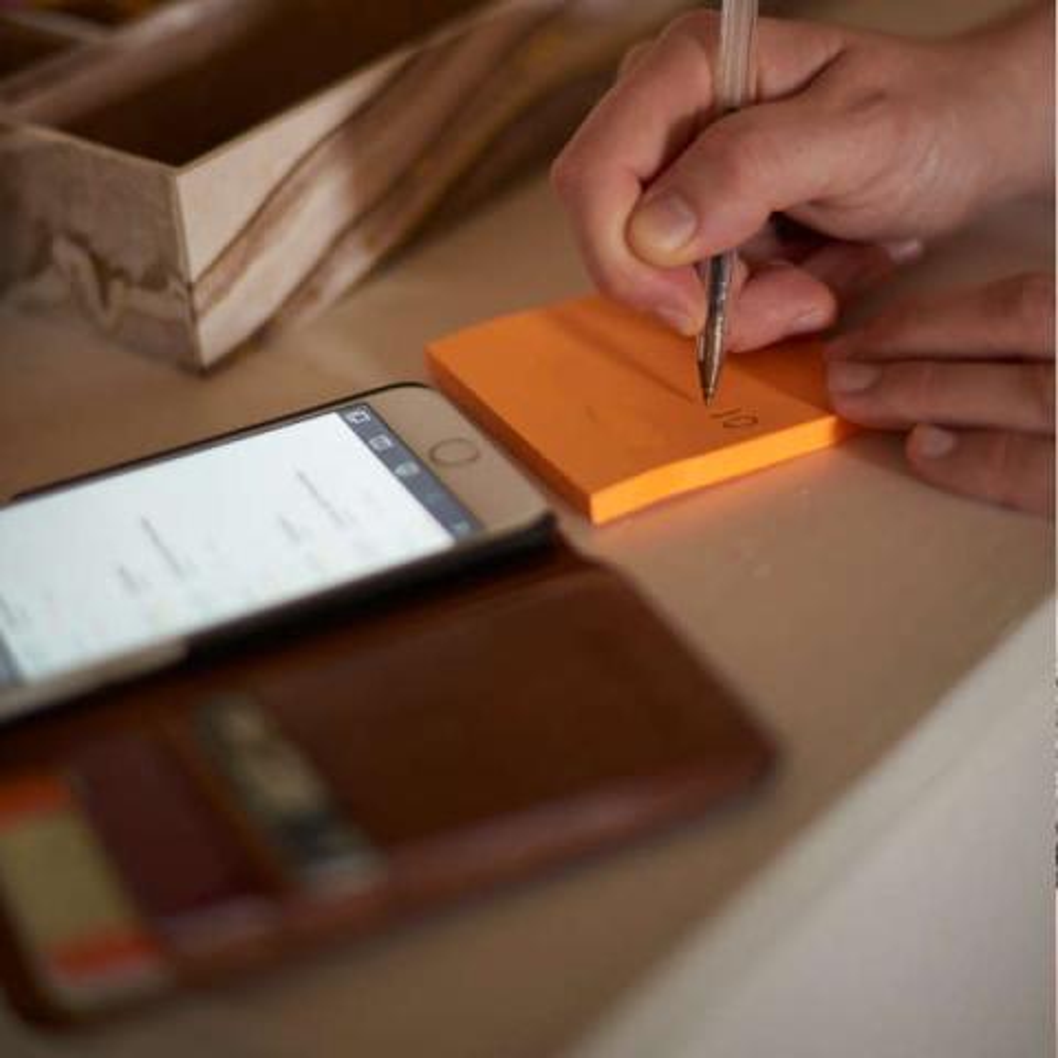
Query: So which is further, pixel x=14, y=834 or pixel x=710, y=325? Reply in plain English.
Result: Pixel x=710, y=325, by depth.
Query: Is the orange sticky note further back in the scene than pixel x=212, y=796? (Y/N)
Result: Y
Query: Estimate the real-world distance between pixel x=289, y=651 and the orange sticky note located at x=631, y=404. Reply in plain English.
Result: That's roughly 12.0 centimetres.
